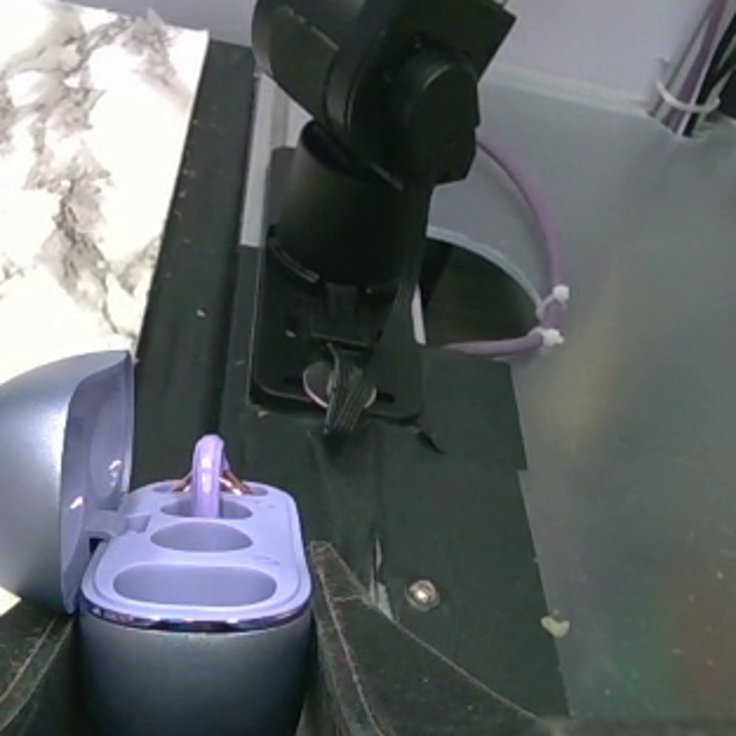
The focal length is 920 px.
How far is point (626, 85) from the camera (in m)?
0.64
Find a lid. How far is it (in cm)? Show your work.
Pixel: (43, 445)
Endpoints: (27, 599), (51, 365)
Span in pixels = sqrt((51 - 27)**2 + (599 - 365)**2) = 235 px
Physical span ~ 2.7 cm
Depth = focal length * physical span / span in pixels = 920 * 2.7 / 235 = 10.6 cm
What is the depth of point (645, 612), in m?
0.33
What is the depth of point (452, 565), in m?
0.33
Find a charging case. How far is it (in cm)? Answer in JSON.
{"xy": [196, 621], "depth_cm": 9.6}
